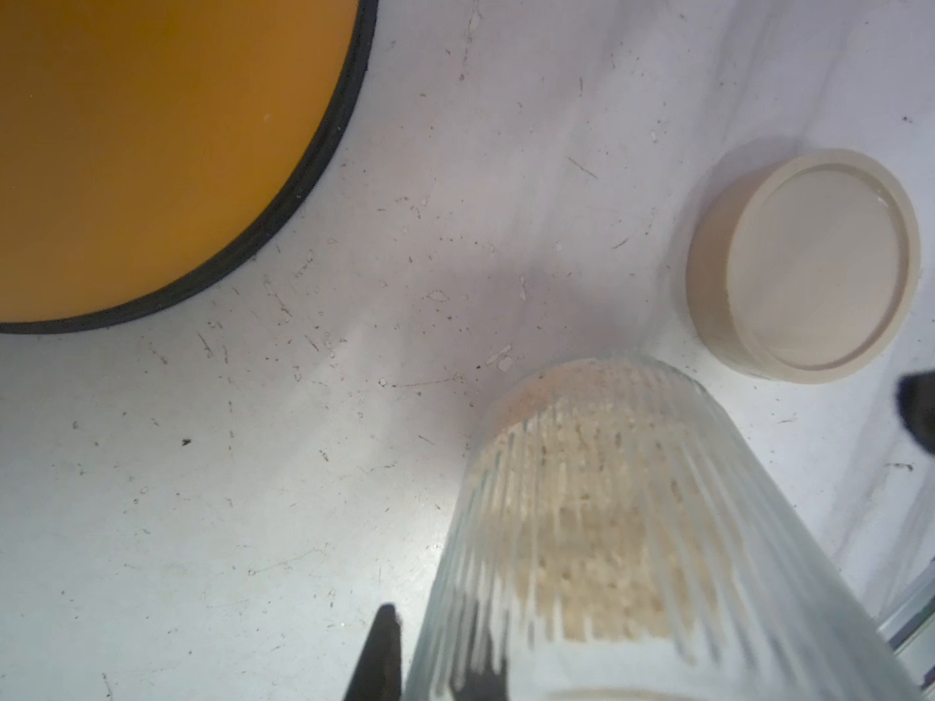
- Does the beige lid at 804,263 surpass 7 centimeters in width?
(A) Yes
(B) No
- (A)
